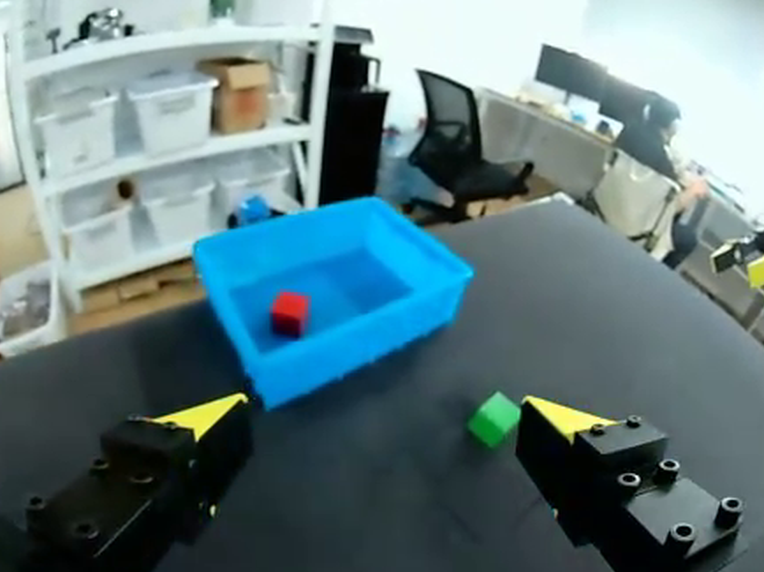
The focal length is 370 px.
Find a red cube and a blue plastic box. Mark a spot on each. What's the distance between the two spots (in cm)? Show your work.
Red cube: pixel (291, 308), depth: about 33.2 cm
Blue plastic box: pixel (381, 282), depth: about 43.2 cm
Gap in the image plane: about 8.4 cm
Depth gap = 43.2 - 33.2 = 10.0 cm
Straight-line distance = sqrt(gap in the image plane^2 + depth gap^2) = sqrt(8.4^2 + 10.0^2) = 13.1 cm
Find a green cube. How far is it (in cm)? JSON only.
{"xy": [495, 419], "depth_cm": 27.2}
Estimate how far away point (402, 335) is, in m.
0.345
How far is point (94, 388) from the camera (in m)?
0.246
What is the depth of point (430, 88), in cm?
151.2
